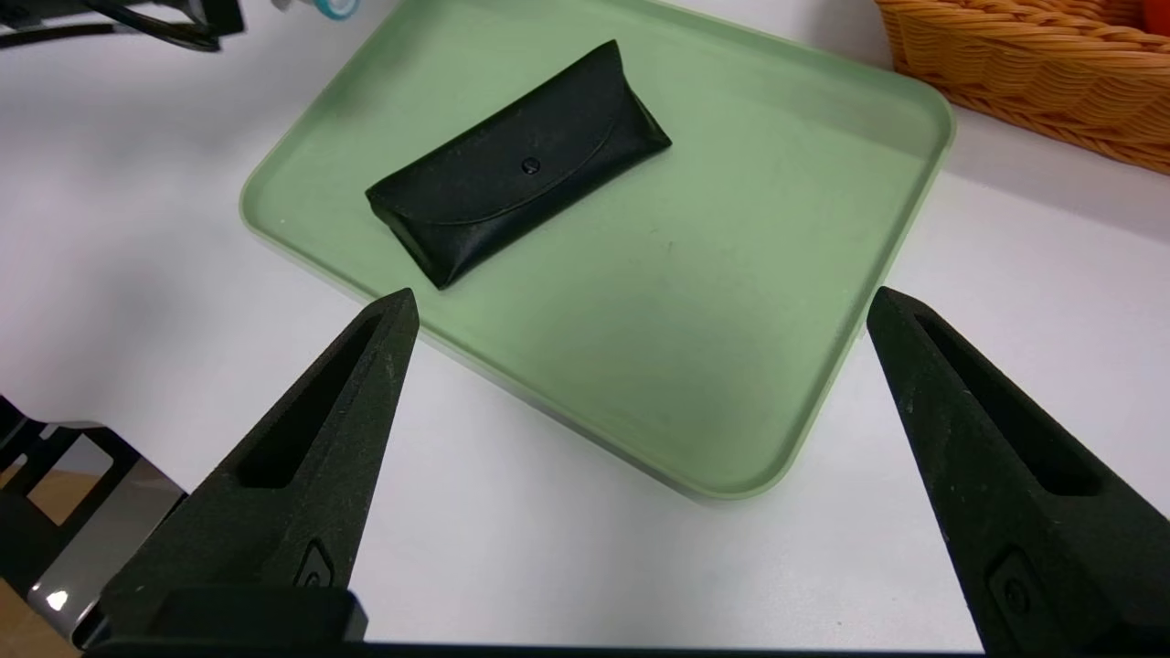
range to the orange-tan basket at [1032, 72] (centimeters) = 28.8
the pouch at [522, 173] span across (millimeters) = 67
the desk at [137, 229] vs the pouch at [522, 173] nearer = pouch
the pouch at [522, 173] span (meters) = 0.163
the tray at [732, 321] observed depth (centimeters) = 31.6
